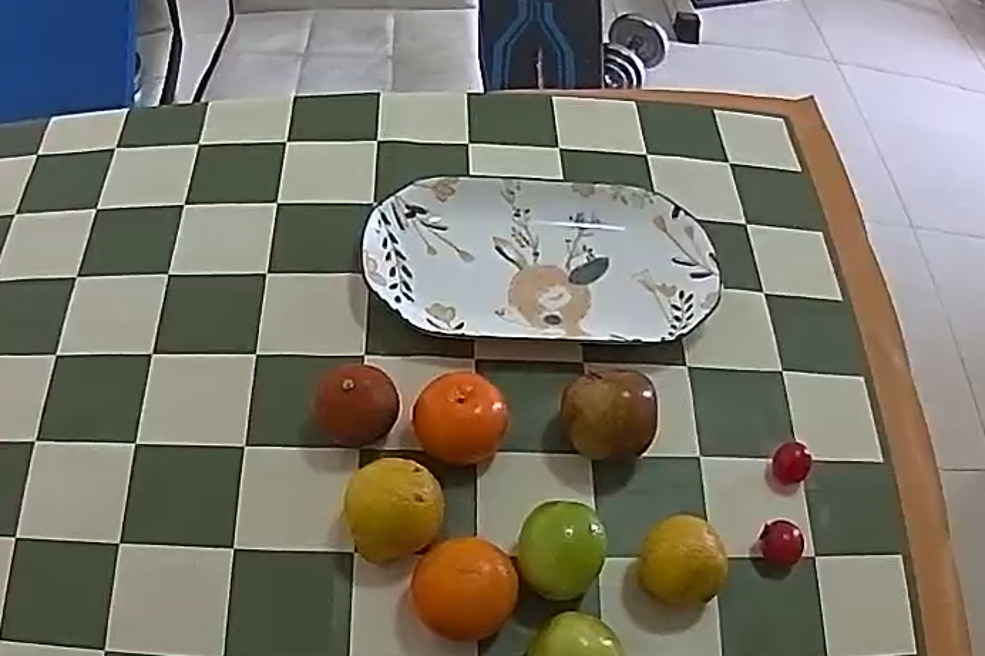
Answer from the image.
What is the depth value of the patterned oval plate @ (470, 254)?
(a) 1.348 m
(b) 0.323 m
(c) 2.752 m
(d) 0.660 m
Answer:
(d)
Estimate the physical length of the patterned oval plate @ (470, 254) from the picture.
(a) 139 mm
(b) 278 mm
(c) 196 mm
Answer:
(b)
